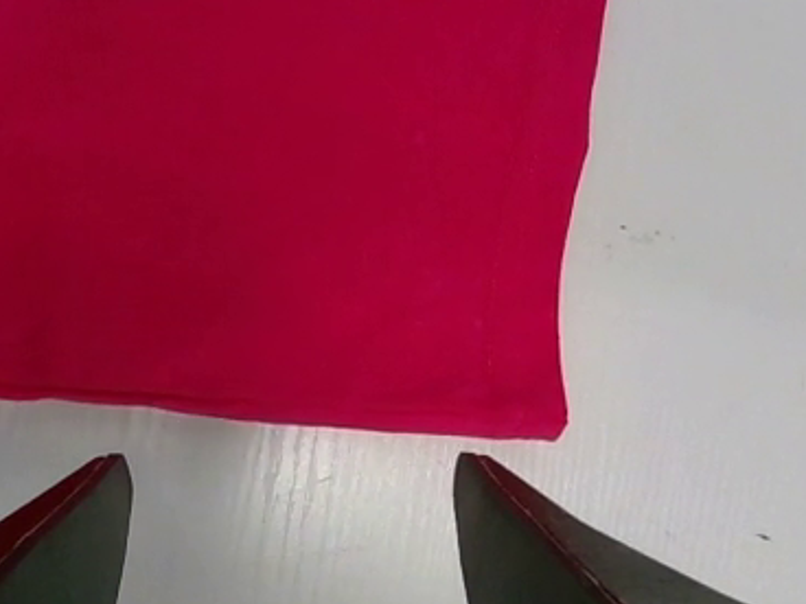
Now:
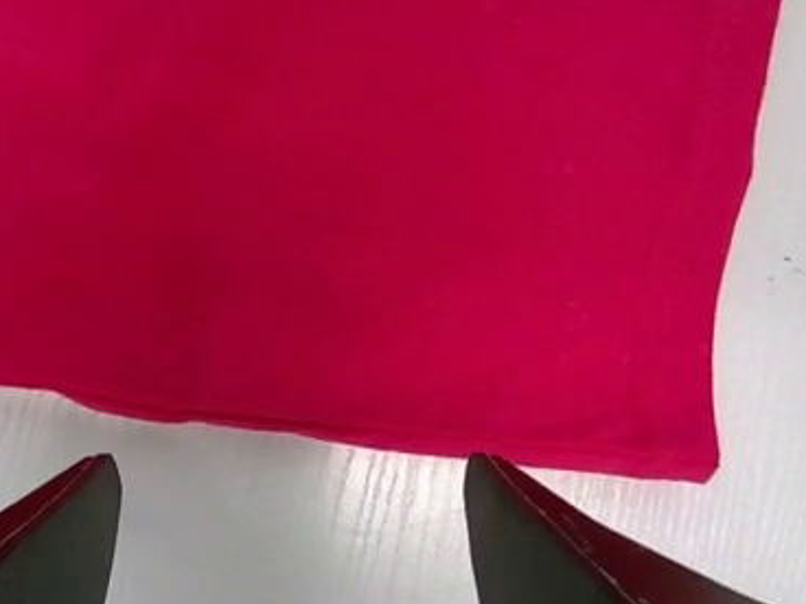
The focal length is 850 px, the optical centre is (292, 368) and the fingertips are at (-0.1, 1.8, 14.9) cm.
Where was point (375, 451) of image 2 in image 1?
[235, 421]
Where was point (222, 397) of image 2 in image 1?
[77, 373]
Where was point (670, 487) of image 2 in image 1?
[524, 445]
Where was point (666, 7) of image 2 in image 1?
out of view
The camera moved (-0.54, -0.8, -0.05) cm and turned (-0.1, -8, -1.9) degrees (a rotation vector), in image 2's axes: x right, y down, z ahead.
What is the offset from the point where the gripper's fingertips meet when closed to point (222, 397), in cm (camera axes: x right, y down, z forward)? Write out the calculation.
In image 1: (77, 373)
Lens distortion: small
With the camera's turn undone = (77, 373) rotated by (0.1, 8, 1.9) degrees = (200, 366)
Disparity in y = 366 - 397 = -31 px
Pixels from centre = 366 - 368 = -2 px
Depth = (focal length * move down - pixels from centre * move ahead) / disparity = (850 * (-0.8) - (-2) * (-0.05)) / (-31) = (-680 - 0.1) / (-31) = -680.1 / (-31) = 21.9 cm
Right of the camera = (x - centre x) * depth / focal length = (222 - 292) * 21.9 / 850 = -1.8 cm
Down from the camera = (y - centre y) * depth / focal length = (397 - 368) * 21.9 / 850 = 0.7 cm
From the fingertips = (right, down, depth) - fingertips = (-1.8, 0.7, 21.9) - (-0.1, 1.8, 14.9) = (-1.7, -1.1, 7.0) cm
Between the fingers? no
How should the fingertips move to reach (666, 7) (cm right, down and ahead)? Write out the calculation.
In image 1: out of view, so can't triangulate
Depth: about 23.6 cm
Right of the camera = (x - centre x) * depth / focal length = (666 - 292) * 23.6 / 850 = 10.4 cm
Down from the camera = (y - centre y) * depth / focal length = (7 - 368) * 23.6 / 850 = -10.0 cm
From the fingertips = (right, down, depth) - fingertips = (10.4, -10.0, 23.6) - (-0.1, 1.8, 14.9) = (10.5, -11.8, 8.7) cm
Between the fingers? no
